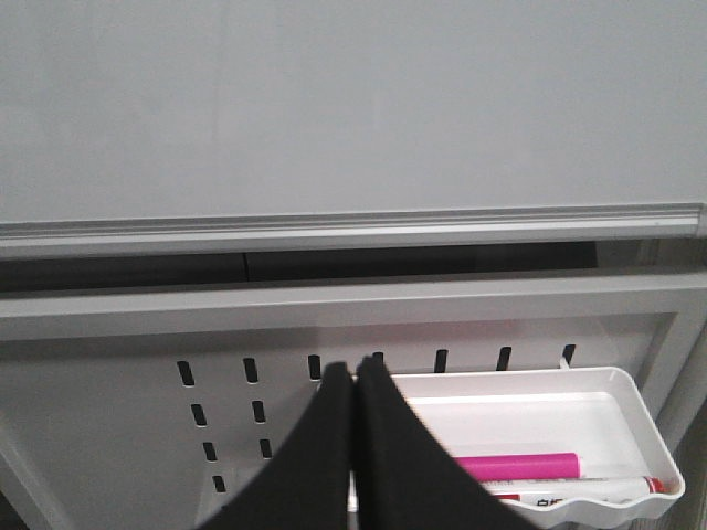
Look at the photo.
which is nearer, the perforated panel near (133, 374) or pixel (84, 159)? Closer: pixel (84, 159)
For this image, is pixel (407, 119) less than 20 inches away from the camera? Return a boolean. True
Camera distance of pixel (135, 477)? Its depth is about 16.0 inches.
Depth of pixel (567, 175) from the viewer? About 10.2 inches from the camera.
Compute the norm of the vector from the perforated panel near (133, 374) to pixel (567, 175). They're about 10.9 inches apart.
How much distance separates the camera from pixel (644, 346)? Roughly 13.6 inches from the viewpoint.
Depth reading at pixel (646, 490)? The camera is 11.7 inches from pixel (646, 490).
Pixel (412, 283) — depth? About 11.9 inches from the camera.
